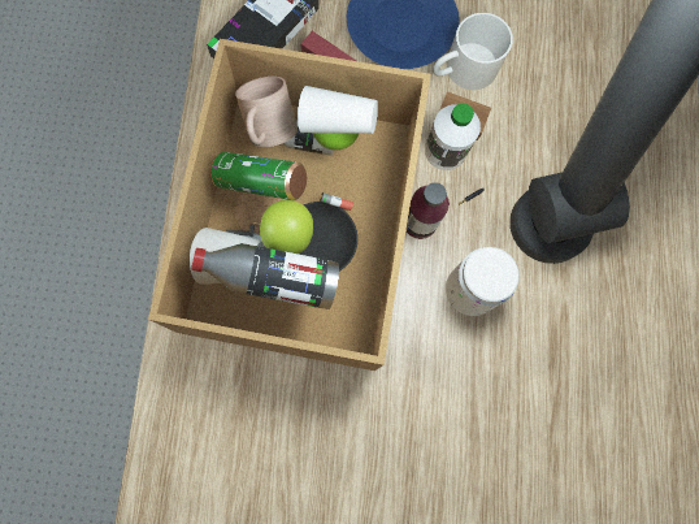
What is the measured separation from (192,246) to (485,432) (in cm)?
49.3

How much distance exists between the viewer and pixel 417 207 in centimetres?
95.1

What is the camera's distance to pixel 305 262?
0.879 meters

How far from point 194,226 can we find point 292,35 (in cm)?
38.4

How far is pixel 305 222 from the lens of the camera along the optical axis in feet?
2.984

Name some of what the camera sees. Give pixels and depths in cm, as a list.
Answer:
- jar (482, 281): 91.6 cm
- bottle (426, 209): 94.1 cm
- box (270, 14): 108.9 cm
- mug (266, 112): 96.1 cm

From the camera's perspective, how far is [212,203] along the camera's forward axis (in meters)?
1.055

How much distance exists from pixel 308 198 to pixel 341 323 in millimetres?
201

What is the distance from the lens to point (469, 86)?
110.6 centimetres

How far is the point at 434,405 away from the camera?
101.7 centimetres

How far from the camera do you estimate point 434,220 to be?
0.958 metres

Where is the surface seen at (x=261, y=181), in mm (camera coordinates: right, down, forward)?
(-119, -109, 920)

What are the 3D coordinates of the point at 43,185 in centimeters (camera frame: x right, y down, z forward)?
(-77.4, -19.3, 169.4)

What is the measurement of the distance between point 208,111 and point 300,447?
1.616 feet

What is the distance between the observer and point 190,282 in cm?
101.0
